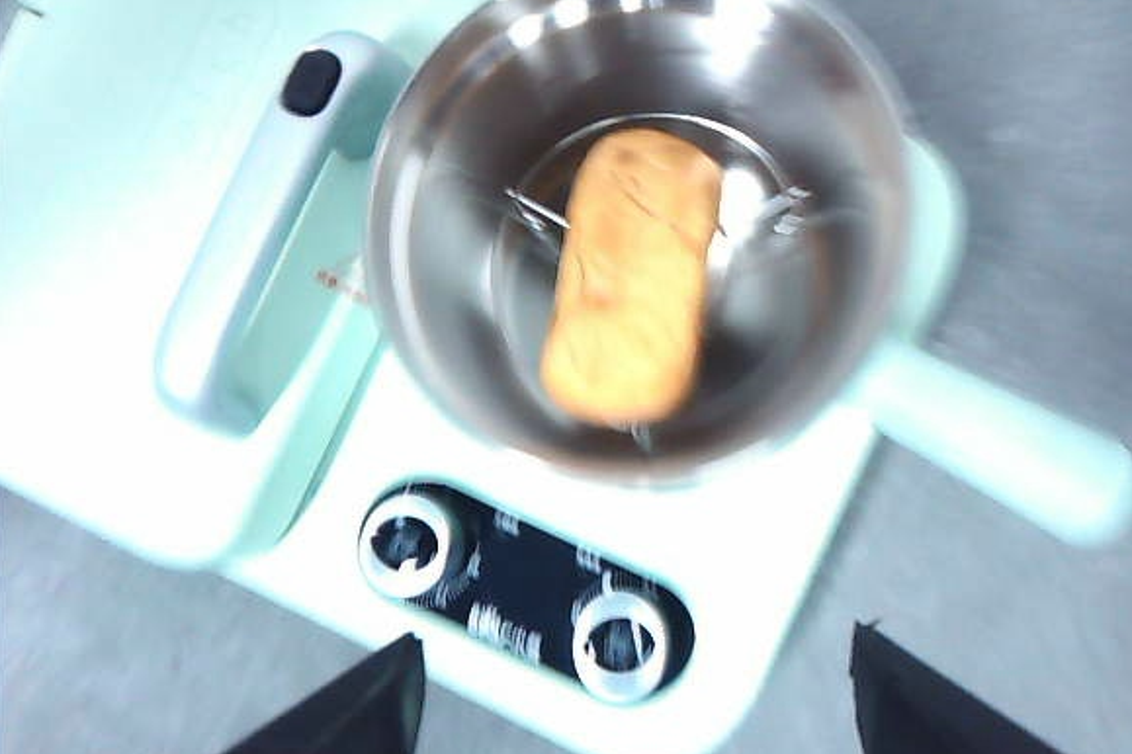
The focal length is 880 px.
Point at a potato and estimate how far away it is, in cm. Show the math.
Location: (626, 278)
Opposite edges: (609, 427), (654, 129)
Size in the image = √((654 - 609)² + (427 - 129)²) = 301 px
True size ≈ 8.8 cm
Depth = focal length · true size / size in the image = 880 · 8.8 / 301 = 25.7 cm
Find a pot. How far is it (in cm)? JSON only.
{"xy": [433, 256], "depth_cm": 26.5}
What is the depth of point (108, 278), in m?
0.32
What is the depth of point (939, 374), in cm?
26.4
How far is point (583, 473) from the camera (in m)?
0.25
